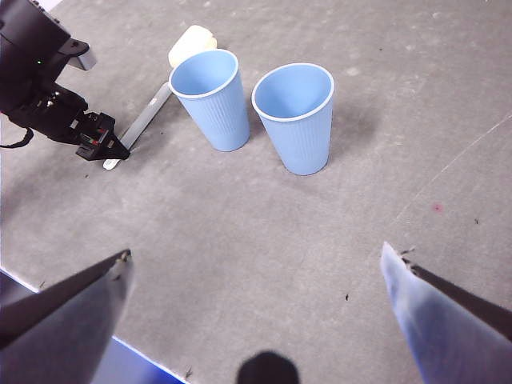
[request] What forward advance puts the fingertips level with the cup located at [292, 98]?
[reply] 30.0 cm
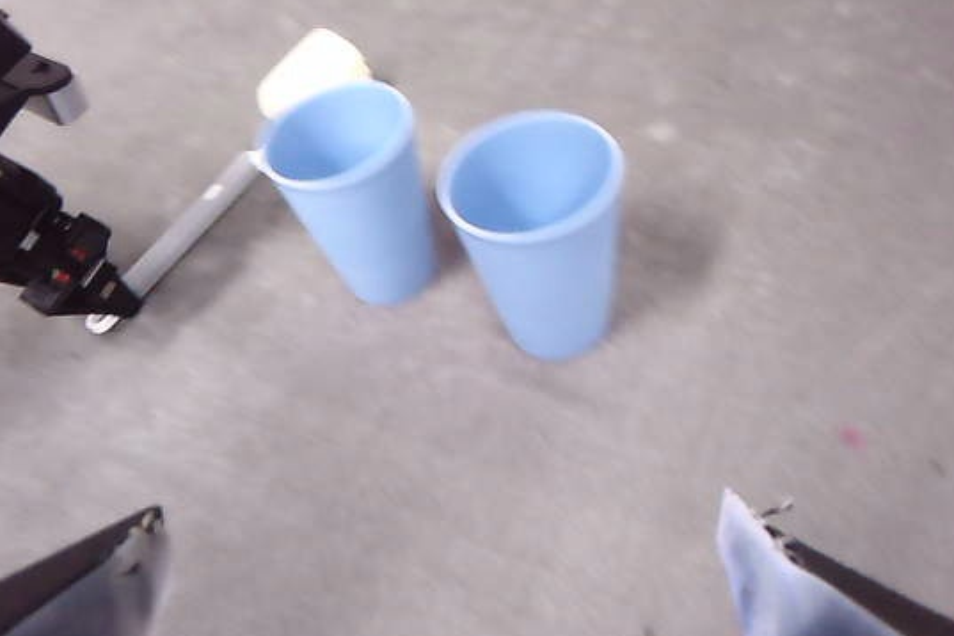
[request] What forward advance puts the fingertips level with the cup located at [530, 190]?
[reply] 30.1 cm
